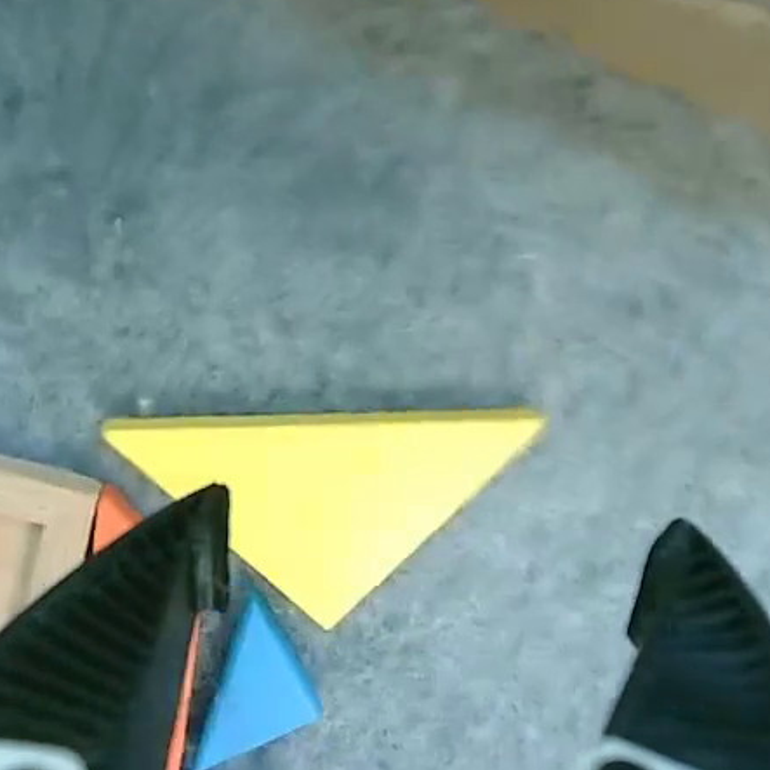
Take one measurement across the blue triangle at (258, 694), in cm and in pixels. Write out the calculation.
True size ≈ 2.6 cm
Endpoints: (219, 681), (321, 715)
Size in the image = sqrt((321 - 219)^2 + (715 - 681)^2) = 108 px
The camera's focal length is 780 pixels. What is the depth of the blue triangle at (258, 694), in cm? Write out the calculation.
Distance from the camera = focal length * true size / size in the image = 780 * 2.6 / 108 = 18.8 cm
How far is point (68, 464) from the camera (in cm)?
17.8
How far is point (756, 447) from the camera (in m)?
0.18
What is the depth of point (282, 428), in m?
0.17
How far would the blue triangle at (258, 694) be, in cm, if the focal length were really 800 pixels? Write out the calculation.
Distance from the camera = focal length * true size / size in the image = 800 * 2.6 / 108 = 19.3 cm
